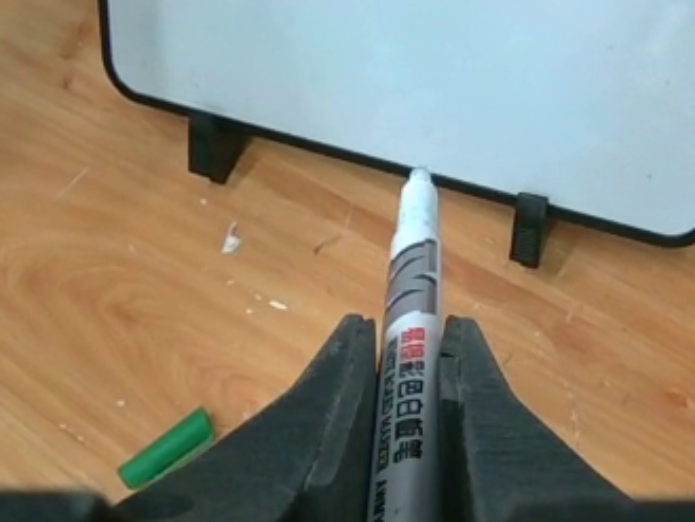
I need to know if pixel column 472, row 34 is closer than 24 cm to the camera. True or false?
false
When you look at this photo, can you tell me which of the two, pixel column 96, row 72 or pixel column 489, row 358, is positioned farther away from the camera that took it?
pixel column 96, row 72
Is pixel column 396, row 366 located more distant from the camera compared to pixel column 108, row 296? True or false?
false
